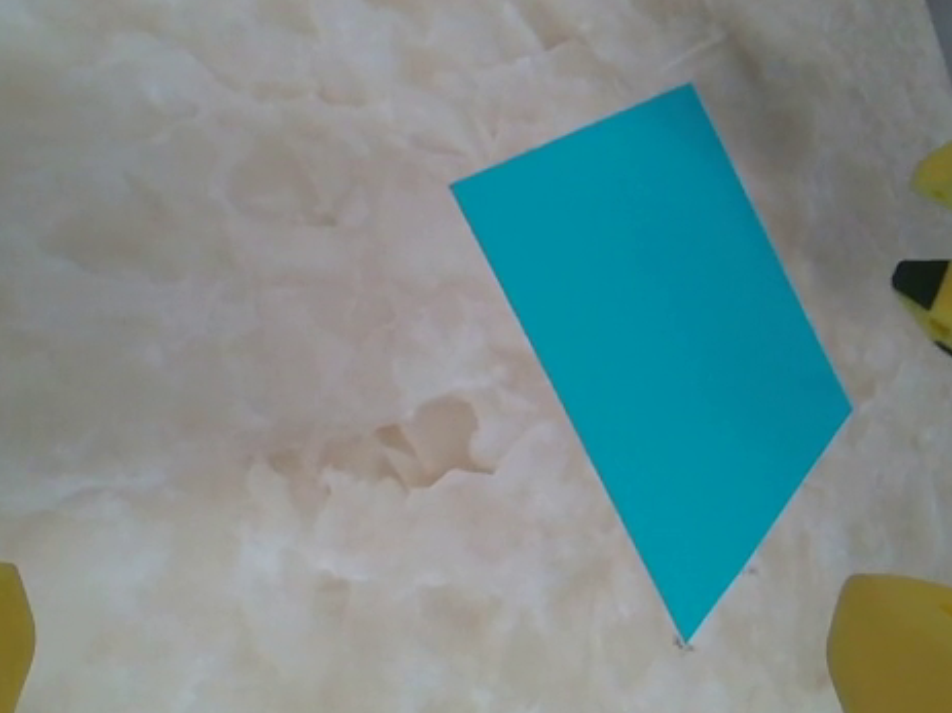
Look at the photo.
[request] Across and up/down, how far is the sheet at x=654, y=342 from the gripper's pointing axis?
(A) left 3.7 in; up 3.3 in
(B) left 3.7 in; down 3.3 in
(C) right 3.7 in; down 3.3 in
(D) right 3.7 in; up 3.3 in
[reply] C
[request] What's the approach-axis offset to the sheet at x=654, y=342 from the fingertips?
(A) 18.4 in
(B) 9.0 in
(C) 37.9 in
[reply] B
